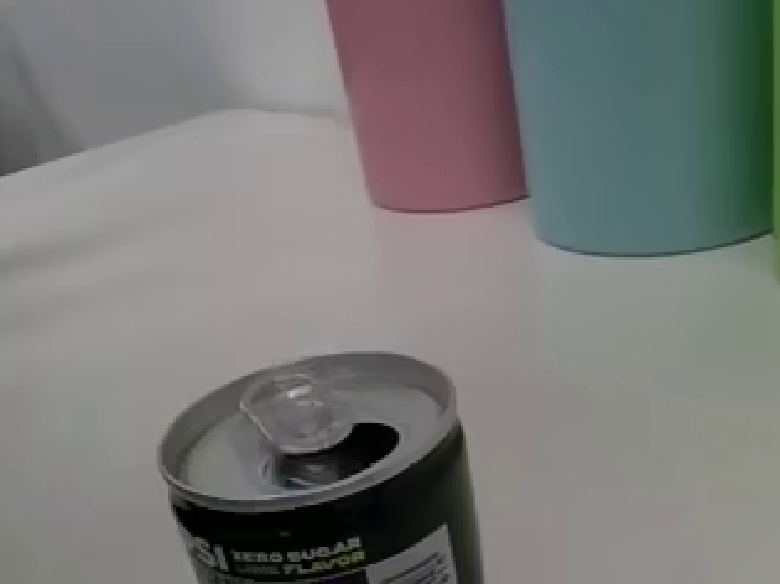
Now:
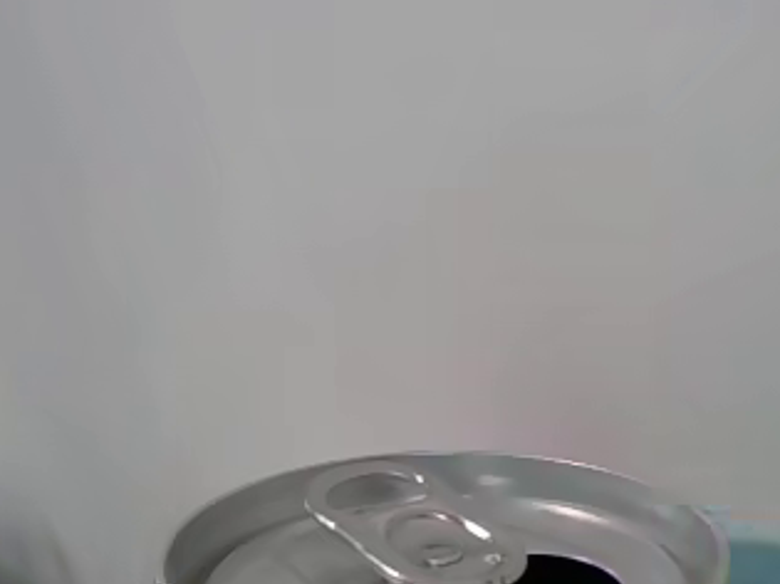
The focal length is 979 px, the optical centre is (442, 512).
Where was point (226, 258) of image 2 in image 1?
out of view
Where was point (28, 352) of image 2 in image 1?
out of view
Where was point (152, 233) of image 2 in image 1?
out of view
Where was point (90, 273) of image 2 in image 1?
out of view
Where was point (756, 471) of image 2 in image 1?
out of view
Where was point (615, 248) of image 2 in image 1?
out of view
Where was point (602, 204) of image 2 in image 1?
out of view
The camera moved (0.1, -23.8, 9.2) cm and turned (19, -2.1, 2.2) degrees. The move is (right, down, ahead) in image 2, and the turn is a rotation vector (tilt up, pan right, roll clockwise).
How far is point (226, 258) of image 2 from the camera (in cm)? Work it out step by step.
Match in image 1: out of view, so can't triangulate
Estimated depth: about 83.1 cm
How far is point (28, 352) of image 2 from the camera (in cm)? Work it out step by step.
Match in image 1: out of view, so can't triangulate
Estimated depth: about 130.1 cm
